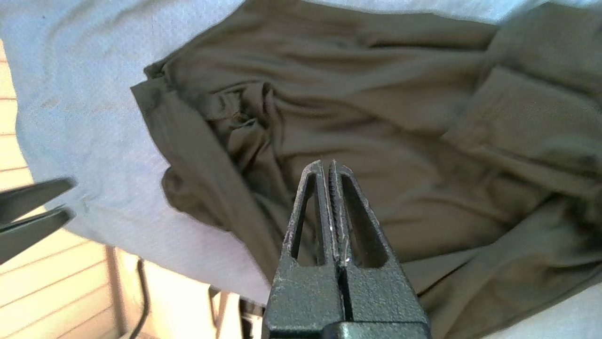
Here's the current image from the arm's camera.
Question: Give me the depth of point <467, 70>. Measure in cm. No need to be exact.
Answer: 23 cm.

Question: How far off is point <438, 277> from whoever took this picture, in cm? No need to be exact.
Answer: 27 cm.

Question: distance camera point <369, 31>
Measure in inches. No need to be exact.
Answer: 11 in.

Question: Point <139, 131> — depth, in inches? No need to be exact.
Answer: 15 in.

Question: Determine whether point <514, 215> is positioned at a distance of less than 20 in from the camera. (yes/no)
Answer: Yes.

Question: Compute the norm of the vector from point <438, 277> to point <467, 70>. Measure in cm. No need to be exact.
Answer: 18 cm.

